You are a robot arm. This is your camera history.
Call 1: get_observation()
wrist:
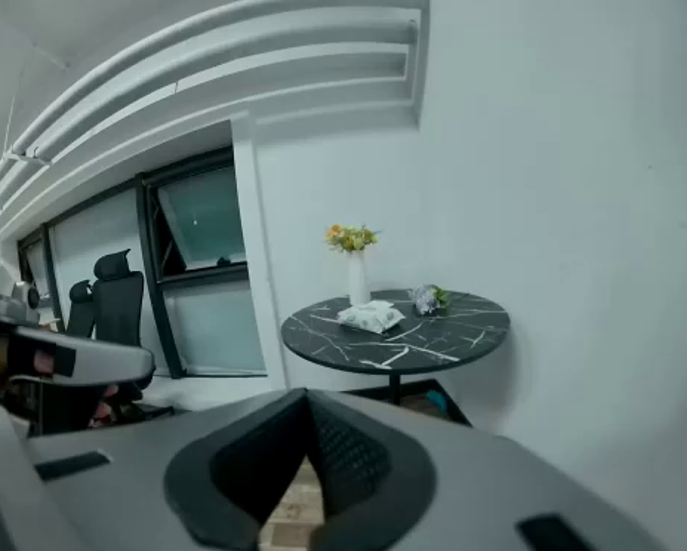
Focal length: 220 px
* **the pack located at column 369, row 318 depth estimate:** 66.4 cm
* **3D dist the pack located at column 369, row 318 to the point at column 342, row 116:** 113.7 cm
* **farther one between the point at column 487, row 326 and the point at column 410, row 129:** the point at column 410, row 129
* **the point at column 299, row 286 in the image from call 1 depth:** 122.0 cm
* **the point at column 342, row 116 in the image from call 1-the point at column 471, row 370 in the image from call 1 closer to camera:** the point at column 471, row 370 in the image from call 1
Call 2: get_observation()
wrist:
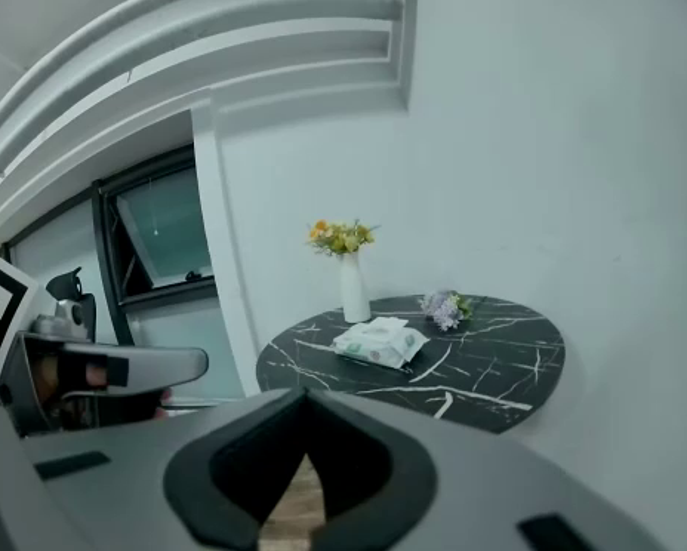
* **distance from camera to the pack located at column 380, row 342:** 45.8 cm
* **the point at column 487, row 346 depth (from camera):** 44.1 cm
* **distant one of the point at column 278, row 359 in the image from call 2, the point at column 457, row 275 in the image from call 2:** the point at column 457, row 275 in the image from call 2
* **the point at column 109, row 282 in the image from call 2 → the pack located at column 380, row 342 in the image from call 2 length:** 166.6 cm
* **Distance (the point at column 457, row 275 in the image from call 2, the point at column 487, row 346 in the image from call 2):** 56.9 cm
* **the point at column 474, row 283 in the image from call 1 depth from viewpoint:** 91.8 cm
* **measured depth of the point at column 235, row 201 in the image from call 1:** 147.6 cm
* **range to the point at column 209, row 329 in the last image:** 123.0 cm
